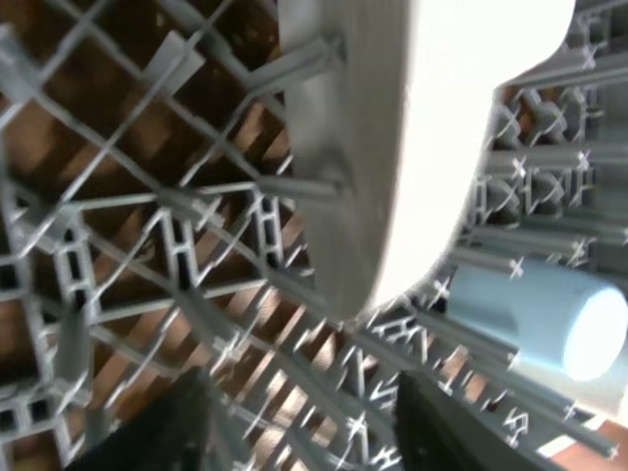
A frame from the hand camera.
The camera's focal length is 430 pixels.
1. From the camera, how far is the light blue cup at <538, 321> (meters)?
0.241 m.
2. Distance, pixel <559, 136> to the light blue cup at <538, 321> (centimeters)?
18.4 cm.
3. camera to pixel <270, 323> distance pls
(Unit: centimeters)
25.5 cm.
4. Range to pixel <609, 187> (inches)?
14.4 in.
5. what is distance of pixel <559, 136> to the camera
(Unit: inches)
13.8 in.
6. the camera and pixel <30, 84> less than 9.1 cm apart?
No.
